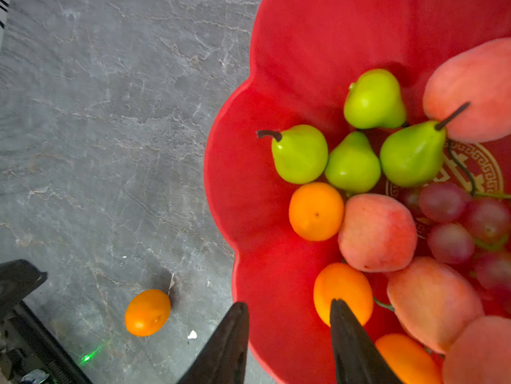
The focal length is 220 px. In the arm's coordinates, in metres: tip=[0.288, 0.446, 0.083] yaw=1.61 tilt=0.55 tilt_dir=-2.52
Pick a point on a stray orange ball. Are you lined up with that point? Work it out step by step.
Stray orange ball: at (341, 282)
Where the gripper would land: (309, 270)
Offset right in the picture ≈ 0.021 m
Offset up in the picture ≈ 0.001 m
Picture right, in the arm's axes = (cos(yaw), sin(yaw)) = (cos(1.61), sin(1.61)) = (-0.039, 0.999)
Picture up, in the arm's axes = (-sin(yaw), cos(yaw)) = (-0.999, -0.039)
Move = offset right × picture right + offset up × picture up = 0.021 × (-0.039, 0.999) + 0.001 × (-0.999, -0.039) = (-0.002, 0.021) m
New position = tip + move = (0.288, 0.446) + (-0.002, 0.021) = (0.286, 0.467) m
Length of the move = √((-0.002)² + 0.021²) = 0.021 m
Lined up (within 0.02 m)? 0.021 ≥ 0.02, so no
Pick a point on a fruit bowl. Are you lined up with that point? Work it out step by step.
Fruit bowl: at (324, 36)
Where the gripper would land: (309, 270)
Offset right in the picture ≈ 0.012 m
Offset up in the picture ≈ 0.126 m
Picture right, in the arm's axes = (cos(yaw), sin(yaw)) = (cos(1.61), sin(1.61)) = (-0.039, 0.999)
Picture up, in the arm's axes = (-sin(yaw), cos(yaw)) = (-0.999, -0.039)
Move = offset right × picture right + offset up × picture up = 0.012 × (-0.039, 0.999) + 0.126 × (-0.999, -0.039) = (-0.126, 0.007) m
New position = tip + move = (0.288, 0.446) + (-0.126, 0.007) = (0.162, 0.453) m
Length of the move = √((-0.126)² + 0.007²) = 0.126 m
Lined up (within 0.02 m)? 0.126 ≥ 0.02, so no
